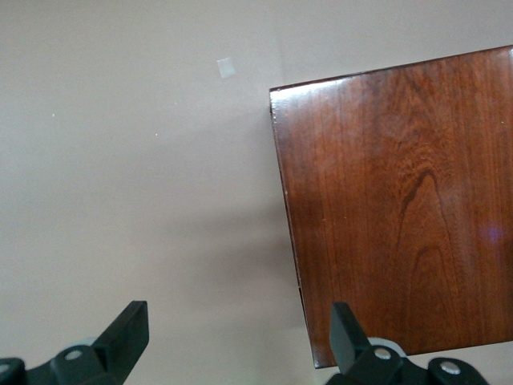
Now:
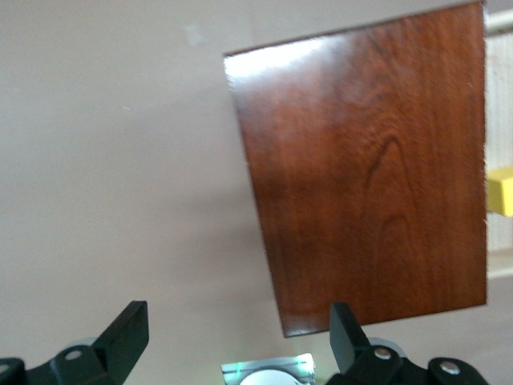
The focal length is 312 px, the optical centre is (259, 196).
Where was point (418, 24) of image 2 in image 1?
[452, 65]
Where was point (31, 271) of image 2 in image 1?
[49, 293]
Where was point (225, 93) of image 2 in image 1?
[253, 122]
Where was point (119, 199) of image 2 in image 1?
[143, 222]
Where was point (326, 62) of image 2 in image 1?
[366, 99]
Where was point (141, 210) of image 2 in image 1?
[164, 234]
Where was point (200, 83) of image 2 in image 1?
[230, 112]
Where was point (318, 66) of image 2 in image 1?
[358, 102]
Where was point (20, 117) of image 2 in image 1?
[53, 140]
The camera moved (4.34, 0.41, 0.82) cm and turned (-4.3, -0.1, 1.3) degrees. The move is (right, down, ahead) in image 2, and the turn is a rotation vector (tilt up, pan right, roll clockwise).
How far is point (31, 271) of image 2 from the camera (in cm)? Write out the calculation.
Match in image 1: (49, 293)
Lens distortion: small
With the camera's turn undone = (49, 293) rotated by (4.3, 0.1, -1.3) degrees = (56, 272)
Disparity in x = 56 − 31 = 25 px
Pixels from centre = 56 − 259 = -203 px
Depth = (focal length × move right − pixels from centre × move ahead) ÷ disparity = (312 × 4.34 − (-203) × 0.82) ÷ 25 = (1354.08 − (-166.46)) ÷ 25 = 1520.54 ÷ 25 = 60.8 cm
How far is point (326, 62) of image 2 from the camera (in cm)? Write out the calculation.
Match in image 1: (366, 99)
Lens distortion: small
With the camera's turn undone = (366, 99) rotated by (4.3, 0.1, -1.3) degrees = (367, 70)
Disparity in x = 367 − 326 = 41 px
Pixels from centre = 367 − 259 = 108 px
Depth = (focal length × move right − pixels from centre × move ahead) ÷ disparity = (312 × 4.34 − 108 × 0.82) ÷ 41 = (1354.08 − 88.56) ÷ 41 = 1265.52 ÷ 41 = 30.9 cm
